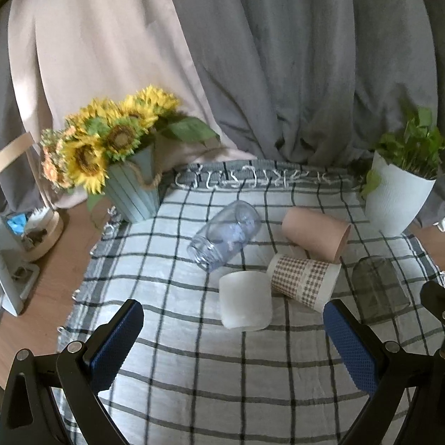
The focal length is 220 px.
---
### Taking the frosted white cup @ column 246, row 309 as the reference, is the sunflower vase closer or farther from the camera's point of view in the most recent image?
farther

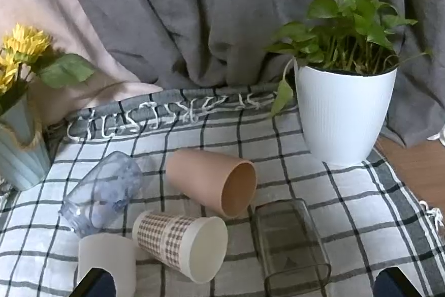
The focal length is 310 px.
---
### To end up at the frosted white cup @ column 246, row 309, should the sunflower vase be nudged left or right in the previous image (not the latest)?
right

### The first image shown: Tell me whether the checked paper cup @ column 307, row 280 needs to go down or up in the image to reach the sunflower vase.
up

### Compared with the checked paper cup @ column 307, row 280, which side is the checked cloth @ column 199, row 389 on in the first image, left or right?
left

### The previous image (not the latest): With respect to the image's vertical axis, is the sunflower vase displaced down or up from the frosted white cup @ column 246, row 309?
up

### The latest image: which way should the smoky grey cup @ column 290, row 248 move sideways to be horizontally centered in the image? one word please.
left

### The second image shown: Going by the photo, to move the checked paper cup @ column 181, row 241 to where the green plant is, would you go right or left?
right

